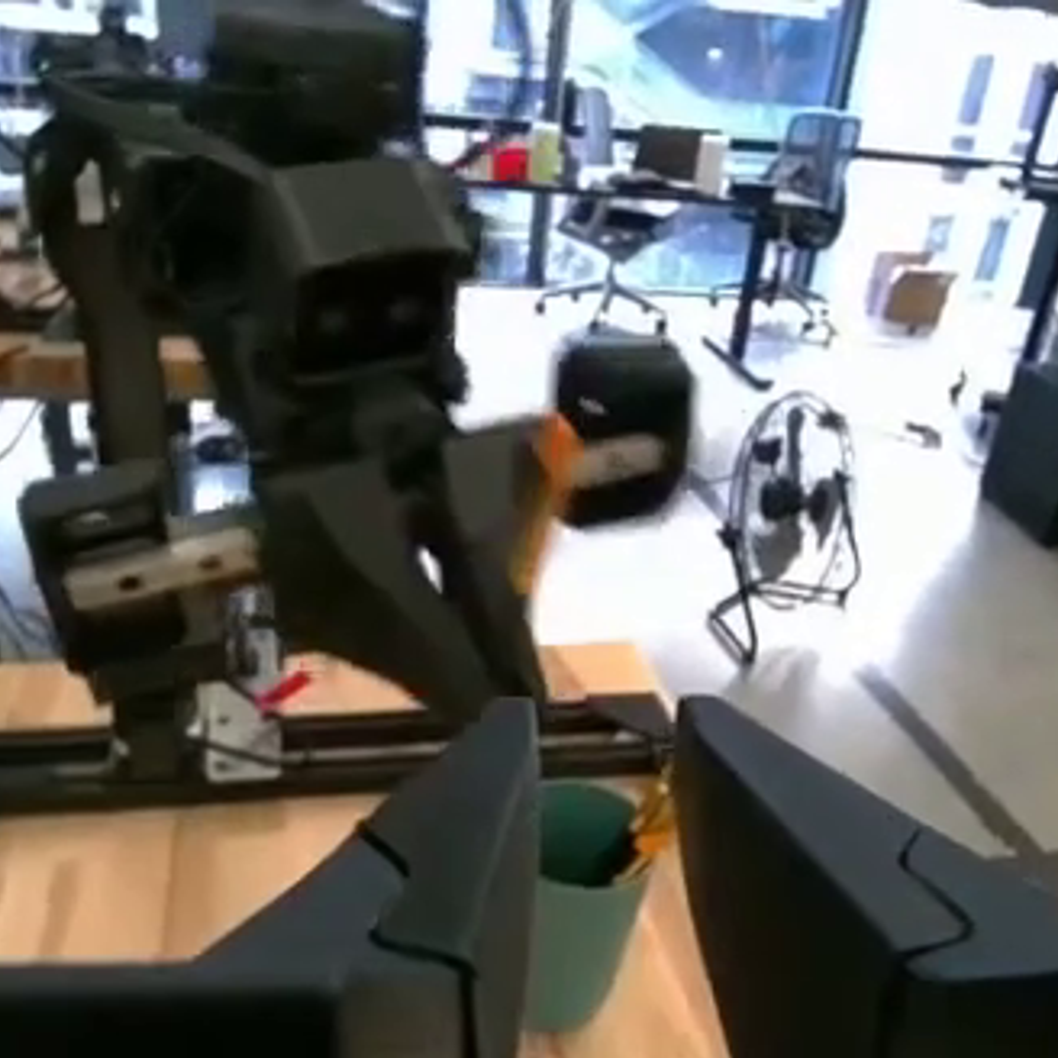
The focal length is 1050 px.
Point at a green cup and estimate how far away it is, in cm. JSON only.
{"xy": [585, 914], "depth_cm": 52.4}
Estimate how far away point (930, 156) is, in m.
5.031
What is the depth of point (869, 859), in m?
0.070
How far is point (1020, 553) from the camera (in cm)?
340.2
